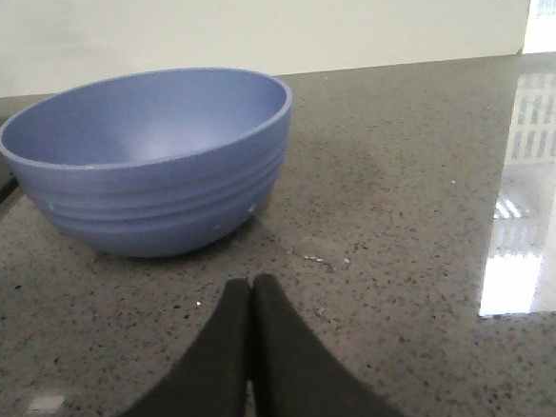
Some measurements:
What's the offset between my fingertips and the light blue bowl located at 152,163, per axis of my own frame?
Answer: left by 0.041 meters / up by 0.013 meters / forward by 0.082 meters
